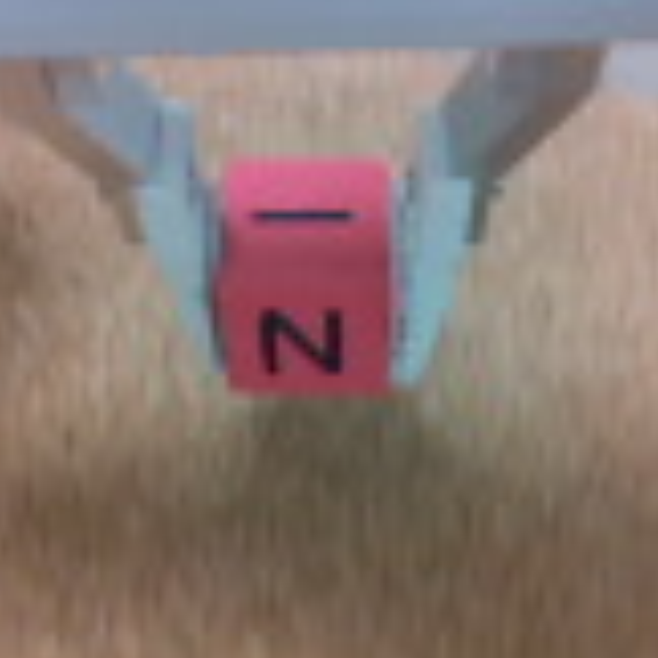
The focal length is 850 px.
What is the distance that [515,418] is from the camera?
22.6 centimetres

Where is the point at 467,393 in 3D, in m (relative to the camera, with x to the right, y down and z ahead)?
(0.037, 0.018, 0.229)

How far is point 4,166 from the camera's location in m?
0.27

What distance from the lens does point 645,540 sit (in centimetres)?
20.9

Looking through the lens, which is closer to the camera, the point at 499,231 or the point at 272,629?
the point at 272,629

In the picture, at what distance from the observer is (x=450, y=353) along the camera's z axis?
236mm

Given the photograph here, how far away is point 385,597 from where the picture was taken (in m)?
0.20

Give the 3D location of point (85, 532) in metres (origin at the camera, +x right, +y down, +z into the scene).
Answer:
(-0.059, 0.049, 0.208)

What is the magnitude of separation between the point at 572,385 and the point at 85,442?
0.13 meters

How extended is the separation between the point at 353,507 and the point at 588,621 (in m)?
0.06

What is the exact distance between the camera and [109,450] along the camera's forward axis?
0.22 m

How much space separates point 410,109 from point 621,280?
0.291 feet

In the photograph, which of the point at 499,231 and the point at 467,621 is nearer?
the point at 467,621

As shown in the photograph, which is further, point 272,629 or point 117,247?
point 117,247

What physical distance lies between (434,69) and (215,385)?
13.9 cm

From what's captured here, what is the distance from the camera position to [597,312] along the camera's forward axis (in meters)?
0.24

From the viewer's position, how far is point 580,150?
276mm

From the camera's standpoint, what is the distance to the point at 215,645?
0.638ft

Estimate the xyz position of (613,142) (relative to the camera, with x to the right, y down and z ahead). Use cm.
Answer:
(9.2, -6.1, 27.9)

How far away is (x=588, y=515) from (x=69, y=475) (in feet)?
0.42

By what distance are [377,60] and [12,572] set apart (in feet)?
0.65
